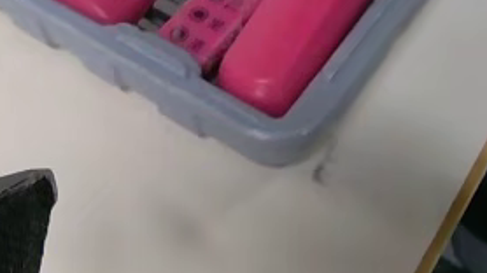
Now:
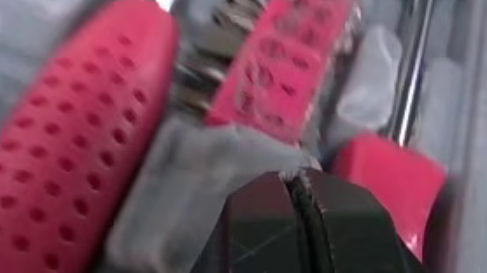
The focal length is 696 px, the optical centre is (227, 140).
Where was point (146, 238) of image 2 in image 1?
out of view
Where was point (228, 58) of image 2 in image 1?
out of view
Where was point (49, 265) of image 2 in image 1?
out of view
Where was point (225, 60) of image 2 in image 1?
out of view
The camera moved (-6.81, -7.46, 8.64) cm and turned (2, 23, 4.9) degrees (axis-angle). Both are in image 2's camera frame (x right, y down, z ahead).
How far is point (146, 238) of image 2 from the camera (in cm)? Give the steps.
Match in image 1: out of view, so can't triangulate
Estimated depth ≈ 11.1 cm
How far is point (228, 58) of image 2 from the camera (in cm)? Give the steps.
Match in image 1: out of view, so can't triangulate
Estimated depth ≈ 14.2 cm
